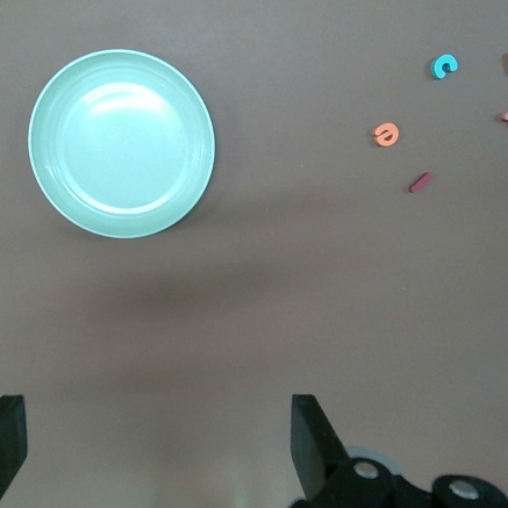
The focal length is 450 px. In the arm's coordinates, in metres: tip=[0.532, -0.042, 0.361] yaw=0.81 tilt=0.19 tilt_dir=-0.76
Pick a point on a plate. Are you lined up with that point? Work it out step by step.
Plate: pixel (121, 141)
Spot straight below the gripper: (178, 204)
Offset right in the picture ≈ -0.062 m
Offset up in the picture ≈ 0.068 m
Picture right, in the arm's axes = (cos(yaw), sin(yaw)) = (cos(0.81), sin(0.81)) = (0.689, 0.724)
Picture up, in the arm's axes = (-sin(yaw), cos(yaw)) = (-0.724, 0.689)
Move = offset right × picture right + offset up × picture up = -0.062 × (0.689, 0.724) + 0.068 × (-0.724, 0.689) = (-0.092, 0.002) m
New position = tip + move = (0.532, -0.042) + (-0.092, 0.002) = (0.440, -0.040) m
Distance to move = √((-0.092)² + 0.002²) = 0.092 m
Lined up (within 0.02 m)? 0.092 ≥ 0.02, so no
